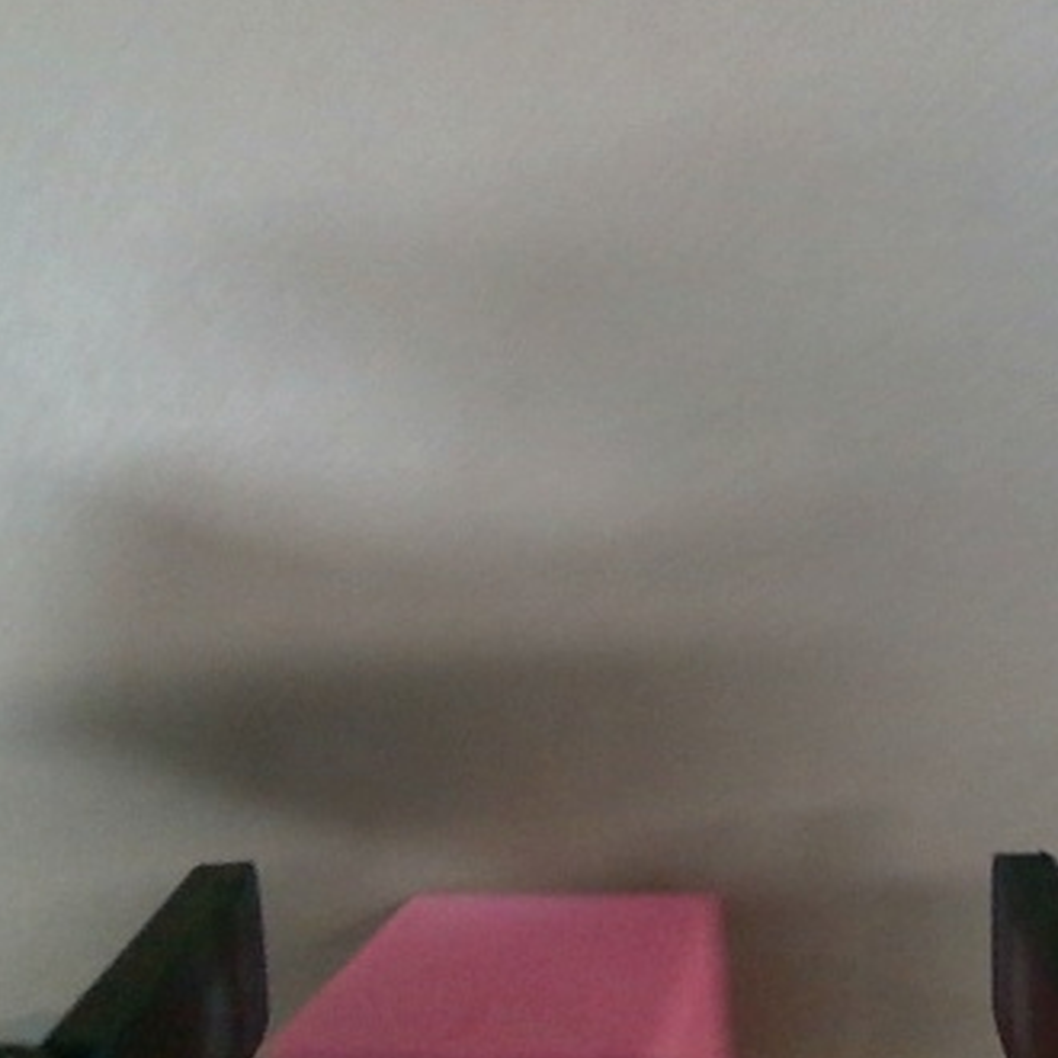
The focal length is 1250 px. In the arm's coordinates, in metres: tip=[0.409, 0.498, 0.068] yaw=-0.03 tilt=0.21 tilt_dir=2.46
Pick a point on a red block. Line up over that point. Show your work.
Red block: at (508, 1037)
Going straight down, the gripper lands at: (719, 739)
Gap right in the picture: about -0.016 m
Gap up in the picture: about -0.022 m
Picture right, in the arm's axes = (cos(yaw), sin(yaw)) = (cos(-0.03), sin(-0.03)) = (1.000, -0.030)
Picture up, in the arm's axes = (-sin(yaw), cos(yaw)) = (0.030, 1.000)
Move = gap right * picture right + gap up * picture up = -0.016 * (1.000, -0.030) + (-0.022) * (0.030, 1.000) = (-0.017, -0.022) m
Target = tip + move = (0.409, 0.498) + (-0.017, -0.022) = (0.392, 0.476) m
Distance to move = sqrt((-0.017)^2 + (-0.022)^2) = 0.028 m
Lined up before the move (within 0.02 m)? 0.028 >= 0.02, so no
